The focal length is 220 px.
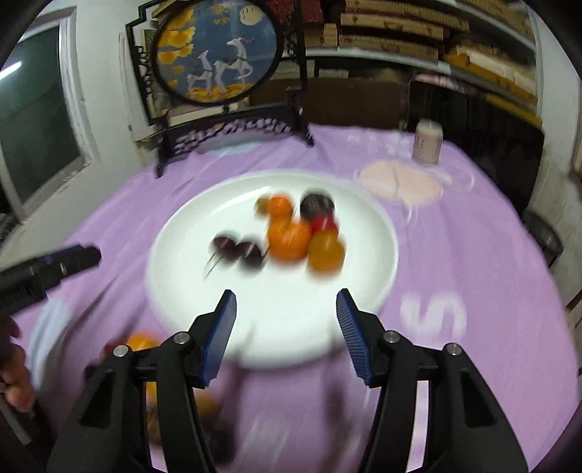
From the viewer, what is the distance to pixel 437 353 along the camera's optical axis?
0.065 m

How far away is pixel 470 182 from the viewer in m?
0.333

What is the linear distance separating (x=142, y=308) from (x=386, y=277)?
0.243 metres

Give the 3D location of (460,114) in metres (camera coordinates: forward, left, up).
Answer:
(0.731, -0.857, 0.613)

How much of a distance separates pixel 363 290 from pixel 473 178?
15.87 inches

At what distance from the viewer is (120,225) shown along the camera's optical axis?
0.314m

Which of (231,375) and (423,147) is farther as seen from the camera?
(423,147)

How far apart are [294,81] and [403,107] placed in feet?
1.887

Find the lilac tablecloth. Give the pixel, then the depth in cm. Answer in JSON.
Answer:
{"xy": [473, 255], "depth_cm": 20.8}

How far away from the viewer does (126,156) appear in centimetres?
107.4

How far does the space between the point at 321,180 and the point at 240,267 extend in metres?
0.159

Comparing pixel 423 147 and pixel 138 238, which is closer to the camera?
pixel 138 238

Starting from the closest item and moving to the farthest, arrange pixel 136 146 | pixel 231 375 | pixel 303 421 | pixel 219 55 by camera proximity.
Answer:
pixel 303 421
pixel 231 375
pixel 219 55
pixel 136 146

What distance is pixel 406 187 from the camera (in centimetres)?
32.6

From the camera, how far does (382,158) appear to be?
422 mm

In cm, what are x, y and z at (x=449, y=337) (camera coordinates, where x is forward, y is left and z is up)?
(14.7, -14.5, -9.0)

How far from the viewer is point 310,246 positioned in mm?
206

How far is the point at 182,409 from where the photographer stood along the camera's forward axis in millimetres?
43
